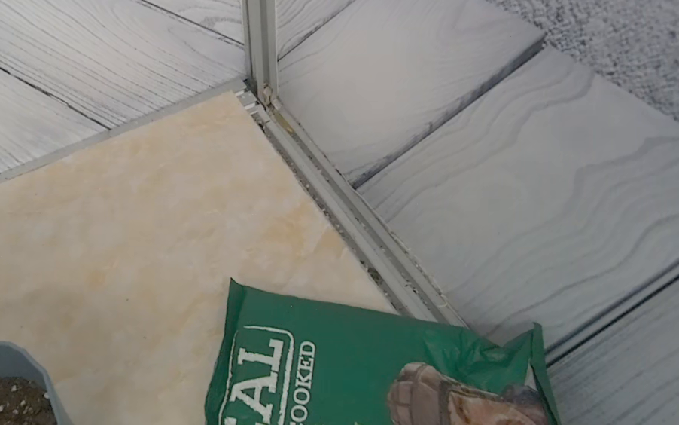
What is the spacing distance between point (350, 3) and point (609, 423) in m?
0.35

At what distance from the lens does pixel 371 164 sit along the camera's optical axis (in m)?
0.54

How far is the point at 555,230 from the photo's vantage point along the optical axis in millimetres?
389

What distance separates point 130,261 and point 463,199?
0.29 m

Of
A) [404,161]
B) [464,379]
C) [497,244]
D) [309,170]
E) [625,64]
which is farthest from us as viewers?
[309,170]

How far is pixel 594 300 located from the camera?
387 millimetres

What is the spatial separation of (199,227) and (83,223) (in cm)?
12.4

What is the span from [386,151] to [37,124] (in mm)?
383

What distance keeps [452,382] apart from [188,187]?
292mm

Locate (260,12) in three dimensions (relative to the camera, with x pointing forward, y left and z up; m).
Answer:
(0.581, 0.093, 0.216)

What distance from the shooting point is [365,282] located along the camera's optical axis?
46.5cm

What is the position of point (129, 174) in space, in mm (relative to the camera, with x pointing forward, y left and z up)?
(519, 230, 38)

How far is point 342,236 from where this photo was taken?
1.663 feet

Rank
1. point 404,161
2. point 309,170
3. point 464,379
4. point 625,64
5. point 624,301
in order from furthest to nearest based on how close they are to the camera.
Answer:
point 309,170 > point 404,161 > point 464,379 > point 624,301 > point 625,64

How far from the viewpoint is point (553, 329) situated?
422mm

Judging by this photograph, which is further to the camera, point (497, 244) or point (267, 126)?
point (267, 126)

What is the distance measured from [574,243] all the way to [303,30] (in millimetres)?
317

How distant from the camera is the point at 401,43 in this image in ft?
1.44

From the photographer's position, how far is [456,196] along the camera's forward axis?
0.45 meters

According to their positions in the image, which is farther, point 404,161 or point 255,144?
point 255,144

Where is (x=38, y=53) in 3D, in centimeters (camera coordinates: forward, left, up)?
(47.4, 31.8, 15.9)

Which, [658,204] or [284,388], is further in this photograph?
[284,388]

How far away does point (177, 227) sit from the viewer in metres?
0.48
